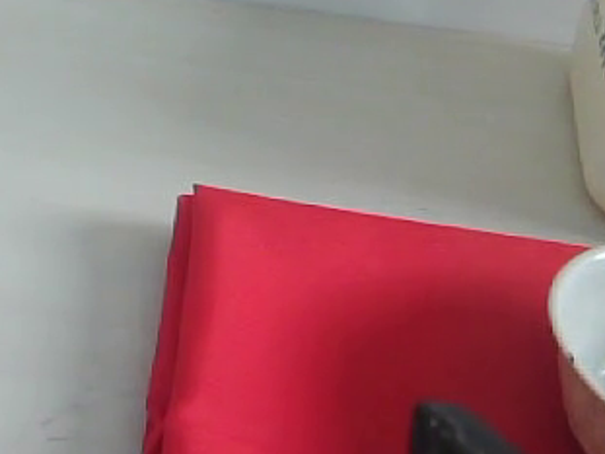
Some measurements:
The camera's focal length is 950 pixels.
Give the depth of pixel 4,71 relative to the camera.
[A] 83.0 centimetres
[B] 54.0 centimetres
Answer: B
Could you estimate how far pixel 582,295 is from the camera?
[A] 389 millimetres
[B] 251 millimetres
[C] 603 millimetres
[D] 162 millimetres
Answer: A
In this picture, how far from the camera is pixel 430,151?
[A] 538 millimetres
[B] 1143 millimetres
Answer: A
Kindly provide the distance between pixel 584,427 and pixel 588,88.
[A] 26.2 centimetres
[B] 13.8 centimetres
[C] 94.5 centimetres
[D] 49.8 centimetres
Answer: A
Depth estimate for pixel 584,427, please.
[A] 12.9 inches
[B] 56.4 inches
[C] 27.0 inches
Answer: A
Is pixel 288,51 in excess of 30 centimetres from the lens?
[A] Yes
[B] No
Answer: A
